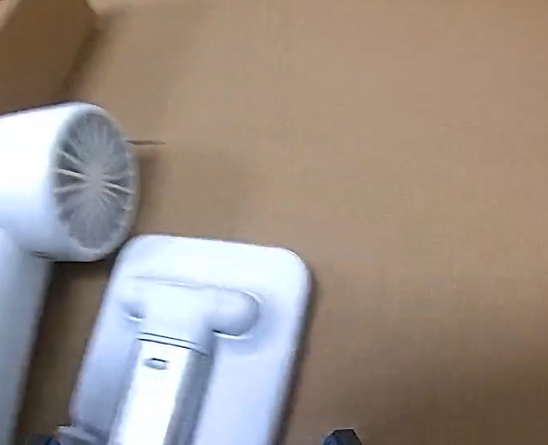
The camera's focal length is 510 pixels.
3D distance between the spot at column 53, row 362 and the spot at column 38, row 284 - 3.3 centimeters.
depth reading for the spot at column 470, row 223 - 18.2 centimeters.
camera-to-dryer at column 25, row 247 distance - 17.9 centimeters.
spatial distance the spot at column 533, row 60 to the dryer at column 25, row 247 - 24.4 centimeters.
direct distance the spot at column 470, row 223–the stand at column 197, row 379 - 11.4 centimeters.
